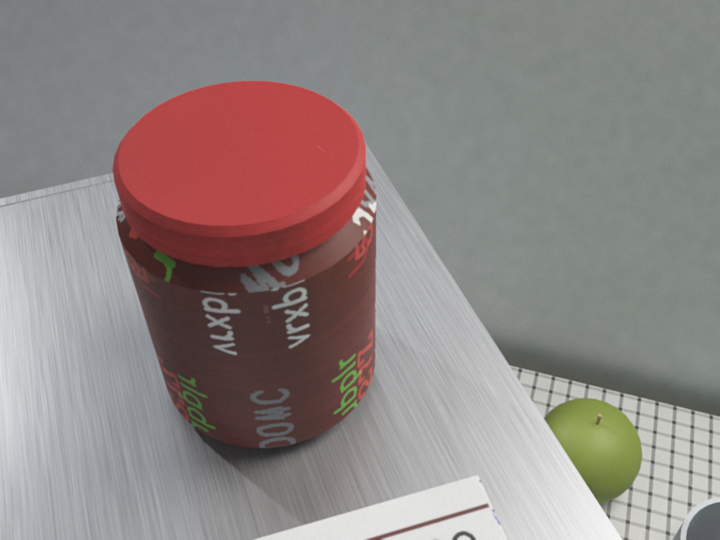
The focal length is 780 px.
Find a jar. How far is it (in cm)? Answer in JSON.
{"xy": [253, 257], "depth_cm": 20.7}
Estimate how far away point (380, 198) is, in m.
0.367
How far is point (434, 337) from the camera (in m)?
0.308
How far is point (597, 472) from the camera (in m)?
0.542
